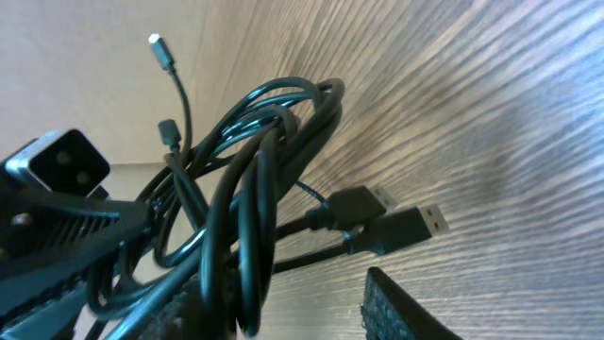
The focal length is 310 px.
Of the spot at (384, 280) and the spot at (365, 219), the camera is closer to the spot at (384, 280).
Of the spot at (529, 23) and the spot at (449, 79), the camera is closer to the spot at (529, 23).
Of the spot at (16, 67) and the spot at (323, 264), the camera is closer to the spot at (323, 264).
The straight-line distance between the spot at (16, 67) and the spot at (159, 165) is 52 cm.
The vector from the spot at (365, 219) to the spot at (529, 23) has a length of 11 cm.
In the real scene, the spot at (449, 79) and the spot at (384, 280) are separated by 13 cm, point to point.
